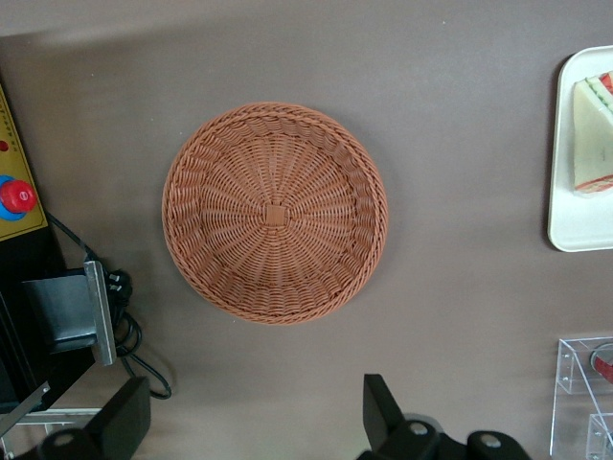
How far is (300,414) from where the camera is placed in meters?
0.62

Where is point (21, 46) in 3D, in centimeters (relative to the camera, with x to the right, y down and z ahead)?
(-38.0, -24.9, 49.0)

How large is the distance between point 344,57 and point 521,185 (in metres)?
0.30

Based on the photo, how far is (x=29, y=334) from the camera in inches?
18.79

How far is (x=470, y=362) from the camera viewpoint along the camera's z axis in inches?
22.93

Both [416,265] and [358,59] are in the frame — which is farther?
[416,265]

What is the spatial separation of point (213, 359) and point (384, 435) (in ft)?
1.76

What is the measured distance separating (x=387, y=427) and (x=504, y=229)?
1.632 feet

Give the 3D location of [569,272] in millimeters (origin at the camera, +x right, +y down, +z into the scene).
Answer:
(381, 56, 541)

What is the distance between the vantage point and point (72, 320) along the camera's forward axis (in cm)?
51.0

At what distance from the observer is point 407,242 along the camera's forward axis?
21.19 inches

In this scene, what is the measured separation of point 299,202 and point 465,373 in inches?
14.91

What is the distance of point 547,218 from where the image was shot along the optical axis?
0.52m

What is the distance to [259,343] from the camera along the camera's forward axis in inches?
23.10

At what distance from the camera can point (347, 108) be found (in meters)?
0.49

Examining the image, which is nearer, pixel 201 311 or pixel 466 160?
pixel 466 160

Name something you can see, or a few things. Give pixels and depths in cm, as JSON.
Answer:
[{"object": "sandwich", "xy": [593, 138], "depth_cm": 46.4}, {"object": "tray", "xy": [575, 224], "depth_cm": 52.0}]
